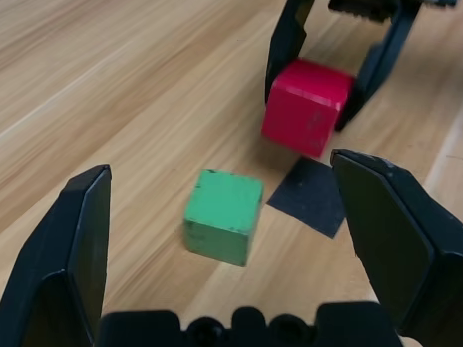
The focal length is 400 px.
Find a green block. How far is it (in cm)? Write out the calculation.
Pixel: (224, 215)
Edge pixels: (210, 257), (231, 173)
Span in the image = √((231 - 210)² + (257 - 173)²) = 87 px
Real span ≈ 5.4 cm
Distance = focal length · real span / span in the image = 400 · 5.4 / 87 = 24.8 cm
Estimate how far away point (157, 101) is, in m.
0.361
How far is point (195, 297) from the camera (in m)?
0.239
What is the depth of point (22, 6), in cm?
46.5
